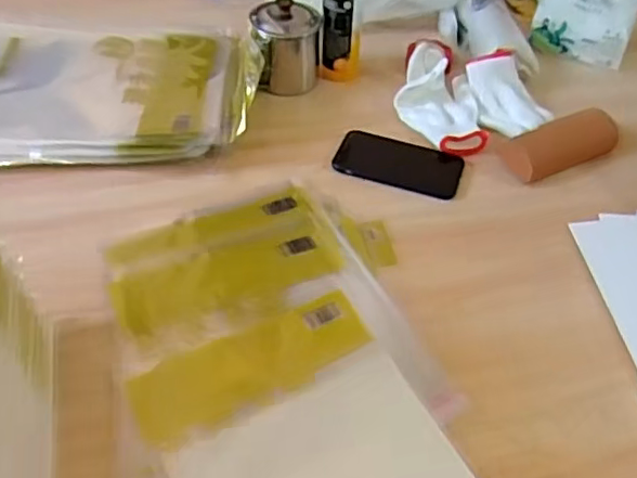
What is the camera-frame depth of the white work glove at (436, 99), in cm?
84.1
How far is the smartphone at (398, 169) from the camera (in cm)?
77.1
